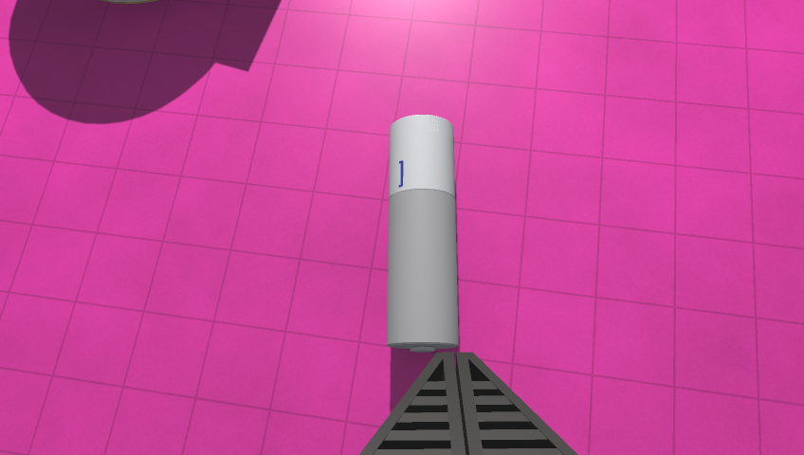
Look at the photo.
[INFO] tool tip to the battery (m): 0.040
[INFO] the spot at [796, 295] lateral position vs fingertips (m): right: 0.108
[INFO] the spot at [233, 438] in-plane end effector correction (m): left: 0.064, down: 0.041
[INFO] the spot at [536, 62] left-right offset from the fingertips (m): right: 0.034
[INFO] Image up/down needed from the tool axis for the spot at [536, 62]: up
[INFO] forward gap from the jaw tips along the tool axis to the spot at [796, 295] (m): 0.037
